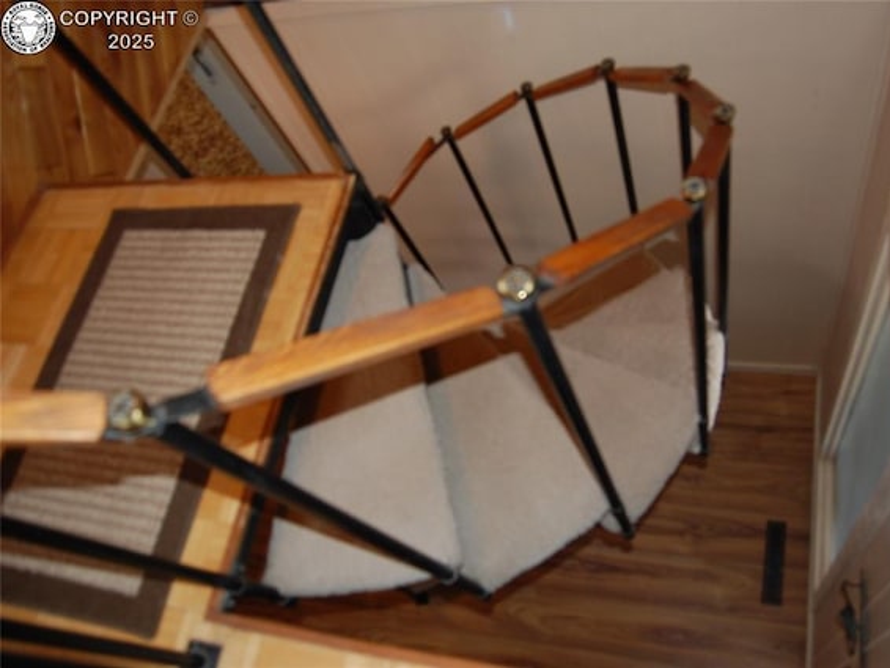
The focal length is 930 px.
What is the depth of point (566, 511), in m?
1.715
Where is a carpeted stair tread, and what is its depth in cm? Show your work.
Position in the image: (365, 451)
Endpoints: (356, 590), (384, 225)
Apparent span = √((384 - 356)² + (590 - 225)²) = 366 px
Physical span ≈ 69.6 cm
Depth = focal length × physical span / apparent span = 930 × 69.6 / 366 = 176.9 cm
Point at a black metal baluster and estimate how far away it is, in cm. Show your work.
Position in the image: (307, 503)
Endpoints: (162, 431), (486, 594)
Apparent span = √((486 - 162)² + (594 - 431)²) = 363 px
Physical span ≈ 46.8 cm
Depth = focal length × physical span / apparent span = 930 × 46.8 / 363 = 119.9 cm
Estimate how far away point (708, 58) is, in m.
2.521
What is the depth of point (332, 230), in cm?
195.0
